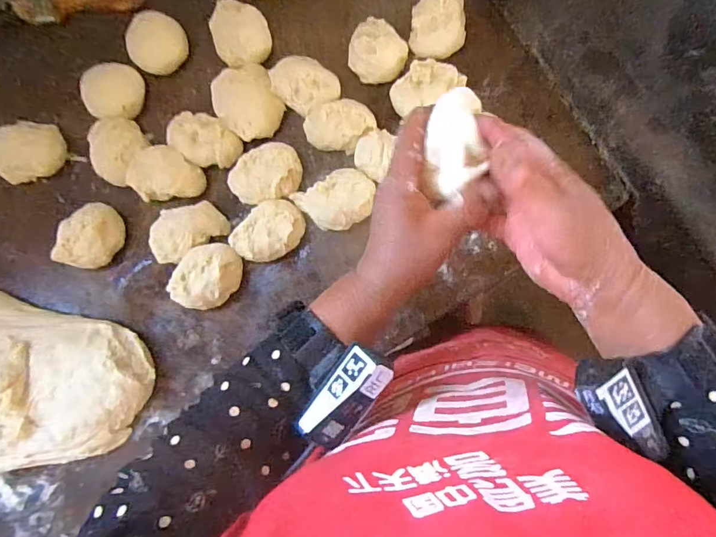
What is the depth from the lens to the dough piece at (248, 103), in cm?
60.0
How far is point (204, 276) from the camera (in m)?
0.560
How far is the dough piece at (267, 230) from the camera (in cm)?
58.1
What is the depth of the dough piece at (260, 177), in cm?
58.5
